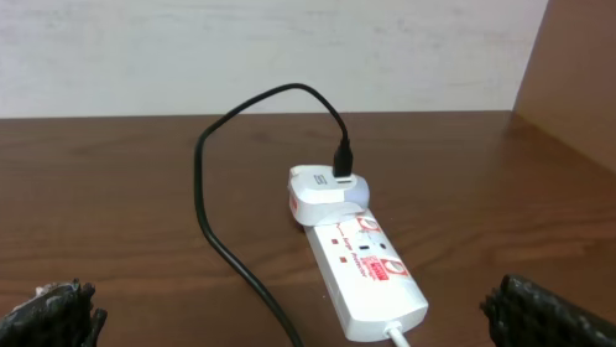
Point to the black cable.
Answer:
(235, 260)

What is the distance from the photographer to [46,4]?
471 millimetres

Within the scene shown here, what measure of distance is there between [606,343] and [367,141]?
1.686 ft

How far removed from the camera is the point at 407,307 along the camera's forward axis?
288mm

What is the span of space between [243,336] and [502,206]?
329 millimetres

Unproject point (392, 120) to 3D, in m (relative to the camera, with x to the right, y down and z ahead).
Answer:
(0.134, -0.084, 0.652)

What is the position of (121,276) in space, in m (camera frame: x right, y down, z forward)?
(-0.149, 0.082, 0.310)

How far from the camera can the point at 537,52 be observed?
26.96 inches

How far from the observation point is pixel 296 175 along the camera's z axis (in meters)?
0.369

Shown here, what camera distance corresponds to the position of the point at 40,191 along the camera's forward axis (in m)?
0.396

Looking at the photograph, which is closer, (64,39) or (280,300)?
(280,300)

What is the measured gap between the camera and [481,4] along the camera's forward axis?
2.086 ft

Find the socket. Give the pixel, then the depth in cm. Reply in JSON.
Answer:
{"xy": [366, 269], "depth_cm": 31.4}

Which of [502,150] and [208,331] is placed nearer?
[208,331]

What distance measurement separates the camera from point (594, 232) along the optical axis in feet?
1.428

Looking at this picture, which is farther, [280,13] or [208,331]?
[280,13]

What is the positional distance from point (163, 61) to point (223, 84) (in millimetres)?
89

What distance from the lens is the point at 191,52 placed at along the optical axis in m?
0.549

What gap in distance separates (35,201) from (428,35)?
0.577 metres

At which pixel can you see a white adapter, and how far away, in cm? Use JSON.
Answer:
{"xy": [322, 193], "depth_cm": 34.7}
